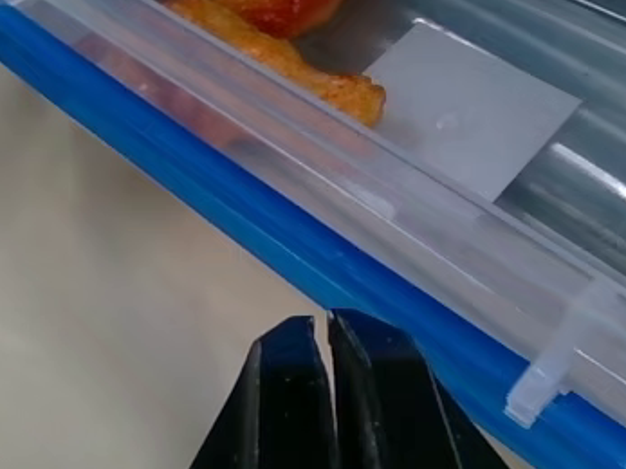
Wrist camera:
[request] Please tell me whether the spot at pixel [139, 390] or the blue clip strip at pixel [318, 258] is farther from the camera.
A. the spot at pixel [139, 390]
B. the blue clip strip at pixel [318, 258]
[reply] A
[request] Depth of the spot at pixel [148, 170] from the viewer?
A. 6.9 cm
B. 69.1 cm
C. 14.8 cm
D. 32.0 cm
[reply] C
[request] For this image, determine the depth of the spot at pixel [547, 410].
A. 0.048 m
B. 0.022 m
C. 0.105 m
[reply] C
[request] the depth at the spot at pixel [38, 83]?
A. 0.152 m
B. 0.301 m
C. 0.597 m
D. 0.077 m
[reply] A
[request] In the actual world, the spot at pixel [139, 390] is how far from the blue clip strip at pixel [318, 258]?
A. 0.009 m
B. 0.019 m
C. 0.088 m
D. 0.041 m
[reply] C
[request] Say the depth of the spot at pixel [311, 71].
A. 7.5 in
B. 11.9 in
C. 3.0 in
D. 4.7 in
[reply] A
